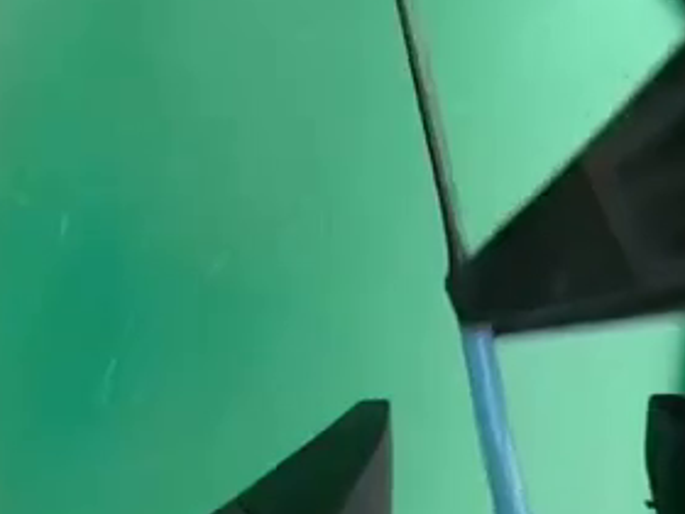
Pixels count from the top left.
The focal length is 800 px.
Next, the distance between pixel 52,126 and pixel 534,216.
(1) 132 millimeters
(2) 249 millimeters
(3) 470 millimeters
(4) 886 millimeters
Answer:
1
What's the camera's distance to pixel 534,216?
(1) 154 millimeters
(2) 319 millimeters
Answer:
1
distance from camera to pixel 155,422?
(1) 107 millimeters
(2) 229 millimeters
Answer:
2
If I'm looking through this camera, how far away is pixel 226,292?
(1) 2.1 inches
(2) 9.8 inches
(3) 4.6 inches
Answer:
2
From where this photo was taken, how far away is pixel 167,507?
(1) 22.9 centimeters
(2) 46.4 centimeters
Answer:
1
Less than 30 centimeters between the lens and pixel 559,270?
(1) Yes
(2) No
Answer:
1
